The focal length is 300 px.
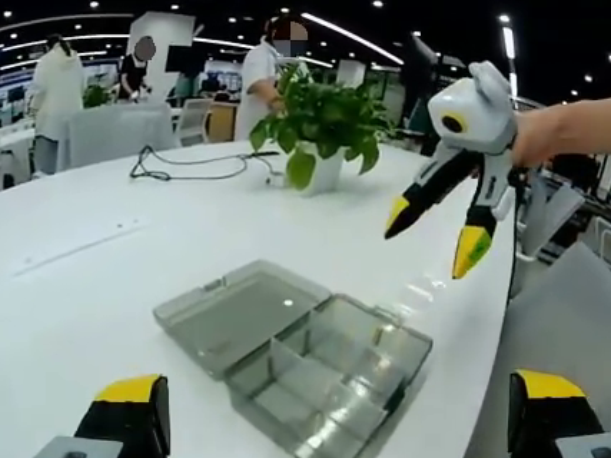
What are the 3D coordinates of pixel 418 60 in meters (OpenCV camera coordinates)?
(0.748, -1.184, 1.753)

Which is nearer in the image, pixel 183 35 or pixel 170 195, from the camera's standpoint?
pixel 170 195

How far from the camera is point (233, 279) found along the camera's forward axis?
1.123 feet

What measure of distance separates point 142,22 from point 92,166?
4.840 m

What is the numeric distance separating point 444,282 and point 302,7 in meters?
5.170

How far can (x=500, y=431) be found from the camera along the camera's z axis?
193mm

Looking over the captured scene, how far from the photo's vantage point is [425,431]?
20.5 centimetres

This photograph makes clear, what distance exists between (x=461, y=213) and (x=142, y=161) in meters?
1.015

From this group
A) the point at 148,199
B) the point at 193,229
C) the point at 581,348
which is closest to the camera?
the point at 581,348

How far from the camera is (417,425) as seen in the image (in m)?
0.211

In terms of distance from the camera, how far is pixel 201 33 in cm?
463.3

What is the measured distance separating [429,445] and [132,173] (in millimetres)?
860

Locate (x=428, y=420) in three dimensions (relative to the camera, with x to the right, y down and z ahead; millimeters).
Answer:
(108, 172, 215)

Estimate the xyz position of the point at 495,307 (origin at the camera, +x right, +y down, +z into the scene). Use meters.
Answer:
(0.290, 0.118, 0.384)

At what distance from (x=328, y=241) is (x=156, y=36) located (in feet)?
17.829

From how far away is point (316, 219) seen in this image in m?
0.600

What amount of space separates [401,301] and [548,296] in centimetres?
21.1

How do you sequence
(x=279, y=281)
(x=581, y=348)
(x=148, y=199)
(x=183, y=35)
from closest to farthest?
(x=581, y=348)
(x=279, y=281)
(x=148, y=199)
(x=183, y=35)

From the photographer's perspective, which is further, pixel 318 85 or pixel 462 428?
pixel 318 85

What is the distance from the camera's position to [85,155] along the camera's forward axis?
2.740 ft

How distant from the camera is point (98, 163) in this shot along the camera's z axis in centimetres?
85.3

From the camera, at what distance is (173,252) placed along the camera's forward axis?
0.427m

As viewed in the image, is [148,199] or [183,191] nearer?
[148,199]
